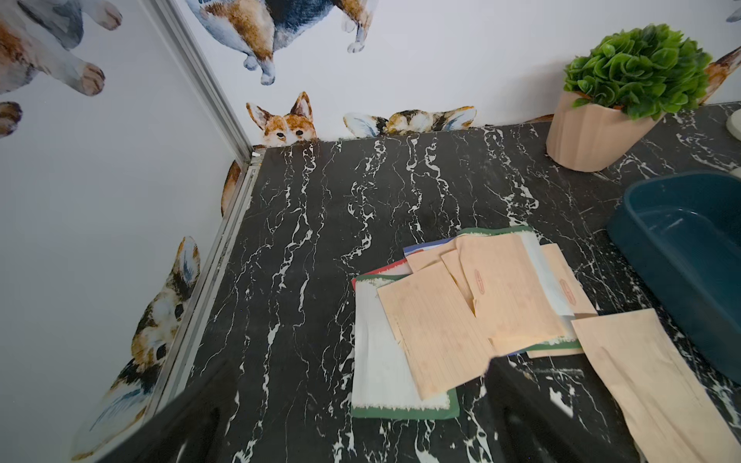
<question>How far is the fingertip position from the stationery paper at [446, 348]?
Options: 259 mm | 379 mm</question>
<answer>259 mm</answer>
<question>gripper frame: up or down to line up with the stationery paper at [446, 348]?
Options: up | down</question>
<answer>down</answer>
